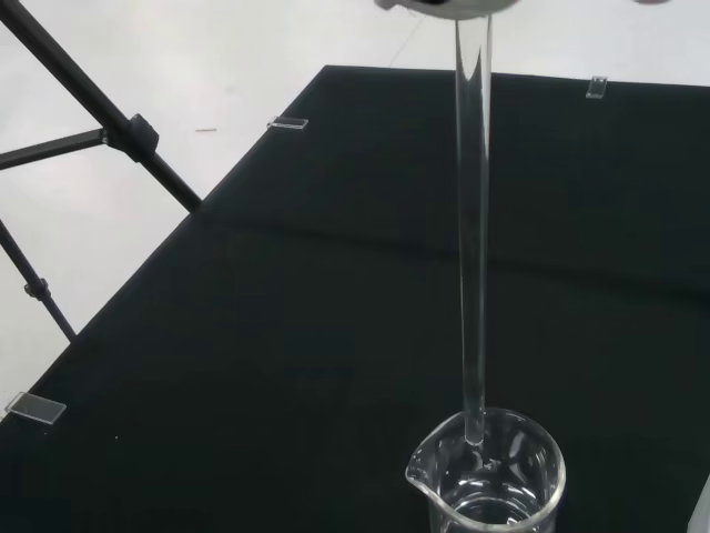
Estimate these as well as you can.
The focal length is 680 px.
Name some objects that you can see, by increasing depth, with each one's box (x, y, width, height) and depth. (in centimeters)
clear glass beaker: [406, 408, 160, 125]; 37.7 cm
black metal tripod: [0, 0, 201, 341]; 66.4 cm

